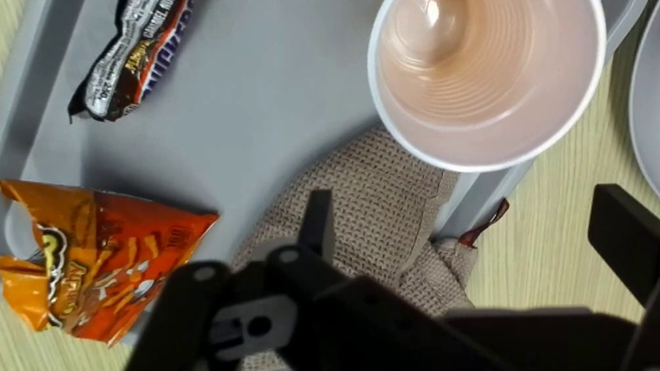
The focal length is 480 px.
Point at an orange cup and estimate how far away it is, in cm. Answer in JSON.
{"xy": [486, 52], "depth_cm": 27.0}
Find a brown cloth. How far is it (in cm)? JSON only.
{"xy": [381, 203], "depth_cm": 30.4}
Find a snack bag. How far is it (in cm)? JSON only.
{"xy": [124, 262], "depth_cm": 27.6}
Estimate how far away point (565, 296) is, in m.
0.393
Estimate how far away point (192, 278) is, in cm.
10.4
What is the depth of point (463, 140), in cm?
21.7
